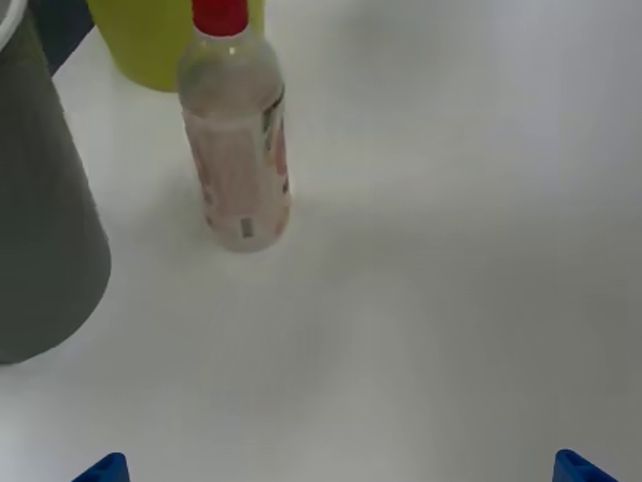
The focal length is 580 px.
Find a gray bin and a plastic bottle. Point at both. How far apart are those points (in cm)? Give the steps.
Gray bin: pixel (31, 226), depth ≈ 33.7 cm
Plastic bottle: pixel (236, 115), depth ≈ 35.5 cm
Offset in the image plane ≈ 13.6 cm
Depth offset = 35.5 - 33.7 = 1.8 cm
Distance = √(offset in the image plane² + depth offset²) = √(13.6² + 1.8²) = 13.7 cm
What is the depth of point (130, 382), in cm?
41.7
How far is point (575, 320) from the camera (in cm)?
46.4
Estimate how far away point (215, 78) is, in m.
0.340
